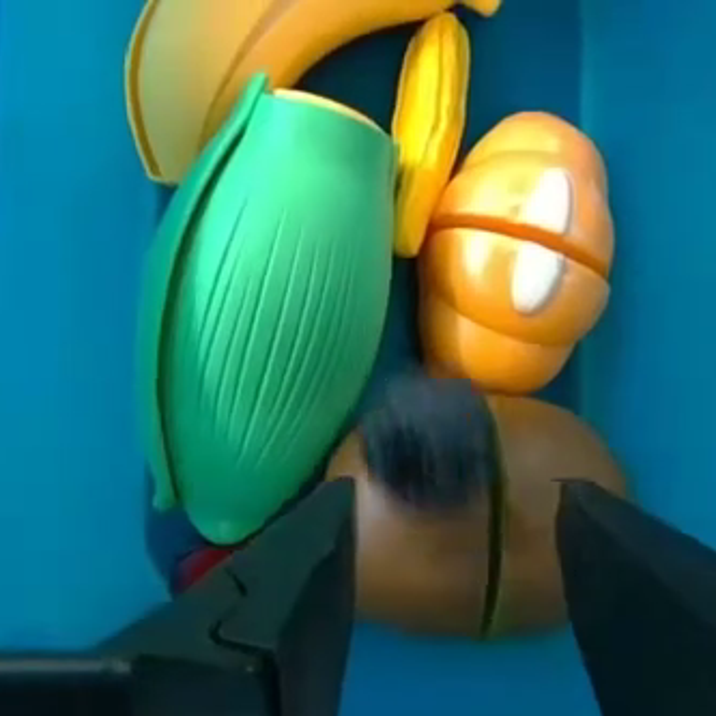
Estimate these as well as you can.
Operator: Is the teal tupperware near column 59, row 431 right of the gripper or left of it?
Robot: left
